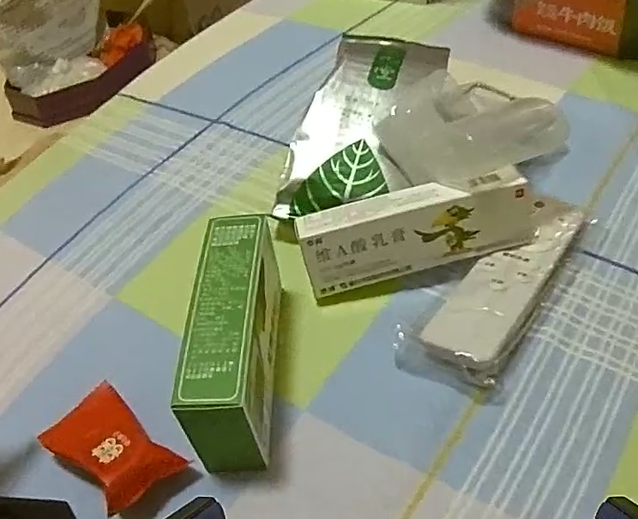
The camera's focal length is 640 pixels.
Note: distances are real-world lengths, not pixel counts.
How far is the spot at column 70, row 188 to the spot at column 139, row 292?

141 mm.

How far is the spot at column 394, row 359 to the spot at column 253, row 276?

85 mm.

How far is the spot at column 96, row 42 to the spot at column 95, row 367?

1021 mm.

